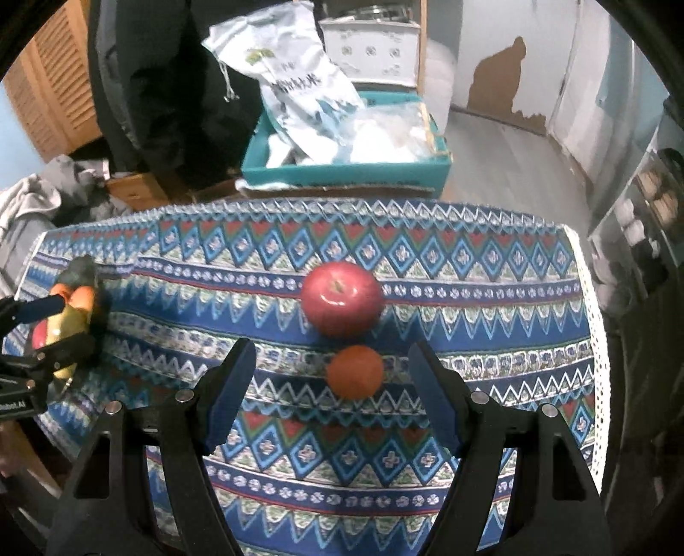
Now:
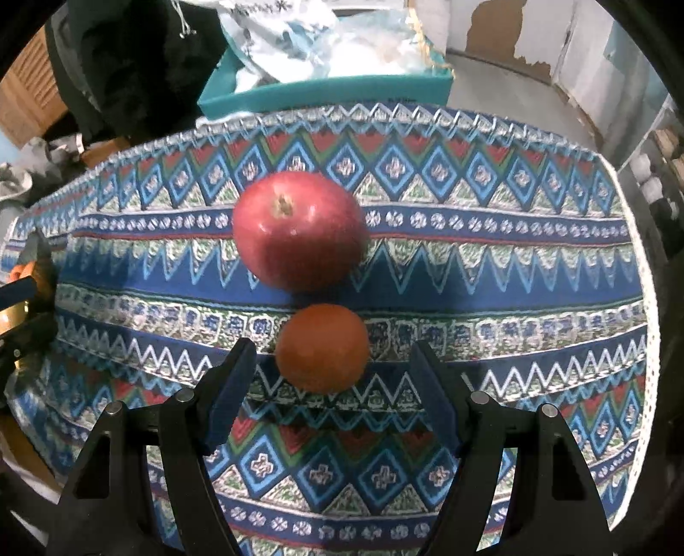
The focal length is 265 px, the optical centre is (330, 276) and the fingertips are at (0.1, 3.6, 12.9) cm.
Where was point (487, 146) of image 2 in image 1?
[468, 234]
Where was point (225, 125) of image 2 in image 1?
[276, 204]
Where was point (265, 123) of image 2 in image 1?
[310, 210]
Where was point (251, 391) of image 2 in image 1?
[301, 402]
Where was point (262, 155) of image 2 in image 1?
[309, 237]
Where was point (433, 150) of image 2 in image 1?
[429, 239]
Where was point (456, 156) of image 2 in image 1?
[445, 243]
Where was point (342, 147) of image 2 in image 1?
[366, 237]
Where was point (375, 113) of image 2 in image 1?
[391, 210]
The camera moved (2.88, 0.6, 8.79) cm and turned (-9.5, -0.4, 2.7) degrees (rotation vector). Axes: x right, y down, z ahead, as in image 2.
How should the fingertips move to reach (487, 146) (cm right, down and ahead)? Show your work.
Match in image 1: (468, 234)
Lens distortion: too large to triangulate
Depth by eye ≈ 16.8 cm
Right of the camera ≈ 12.7 cm
Down from the camera ≈ -10.5 cm
Offset = (right, down, depth) - fingertips = (12.7, -10.5, 16.8) - (0.1, 3.6, 12.9) = (12.6, -14.1, 3.9) cm
Is that point where the fingertips would close? no
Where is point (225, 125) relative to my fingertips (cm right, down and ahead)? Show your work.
Match in image 1: (276, 204)
Lens distortion: too large to triangulate
Depth by eye ≈ 19.6 cm
Right of the camera ≈ -9.5 cm
Down from the camera ≈ -13.6 cm
Offset = (right, down, depth) - fingertips = (-9.5, -13.6, 19.6) - (0.1, 3.6, 12.9) = (-9.6, -17.2, 6.7) cm
Is that point where the fingertips would close? no
